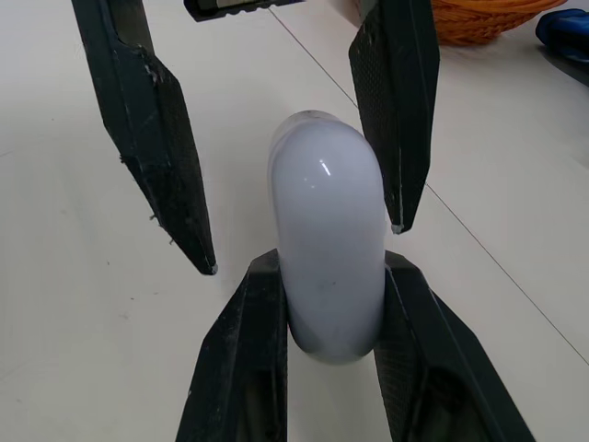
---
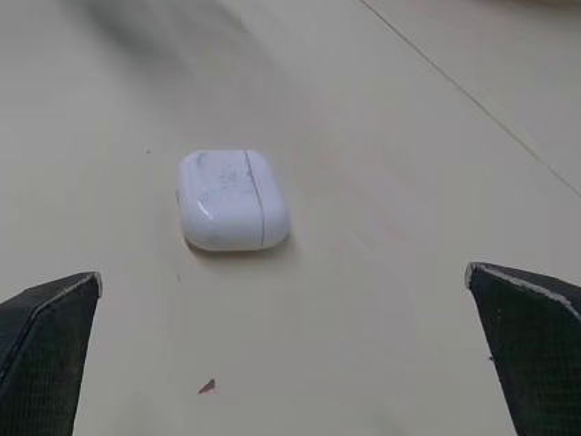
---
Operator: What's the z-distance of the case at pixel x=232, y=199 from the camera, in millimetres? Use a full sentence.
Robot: The scene depth at the case at pixel x=232, y=199 is 219 mm.
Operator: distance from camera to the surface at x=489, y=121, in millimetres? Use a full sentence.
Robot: The distance between the lens and the surface at x=489, y=121 is 338 mm.
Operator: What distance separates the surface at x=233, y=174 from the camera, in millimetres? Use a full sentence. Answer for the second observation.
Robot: By my estimate, the surface at x=233, y=174 is 231 mm from the camera.
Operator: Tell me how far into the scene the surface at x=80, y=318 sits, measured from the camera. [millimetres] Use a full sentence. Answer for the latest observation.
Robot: The estimated depth of the surface at x=80, y=318 from the camera is 89 mm.
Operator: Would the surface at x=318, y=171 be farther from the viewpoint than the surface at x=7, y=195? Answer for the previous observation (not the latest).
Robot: No.
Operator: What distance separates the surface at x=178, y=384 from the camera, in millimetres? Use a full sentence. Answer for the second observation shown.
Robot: Looking through the camera, the surface at x=178, y=384 is about 163 mm away.
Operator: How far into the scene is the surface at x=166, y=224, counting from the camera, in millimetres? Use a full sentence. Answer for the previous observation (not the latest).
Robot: The estimated depth of the surface at x=166, y=224 from the camera is 82 mm.
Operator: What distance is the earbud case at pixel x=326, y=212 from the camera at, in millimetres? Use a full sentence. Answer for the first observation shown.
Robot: The earbud case at pixel x=326, y=212 sits 65 mm from the camera.
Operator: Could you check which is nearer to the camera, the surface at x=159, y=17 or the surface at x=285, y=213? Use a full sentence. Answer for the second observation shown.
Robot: Weighing the surface at x=159, y=17 against the surface at x=285, y=213 for camera distance, the nearer is the surface at x=285, y=213.
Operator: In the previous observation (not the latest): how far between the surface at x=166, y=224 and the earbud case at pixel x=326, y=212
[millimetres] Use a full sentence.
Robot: The real-world distance between the surface at x=166, y=224 and the earbud case at pixel x=326, y=212 is approximately 39 mm.
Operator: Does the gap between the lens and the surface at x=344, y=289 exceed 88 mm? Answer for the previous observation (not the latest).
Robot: No.
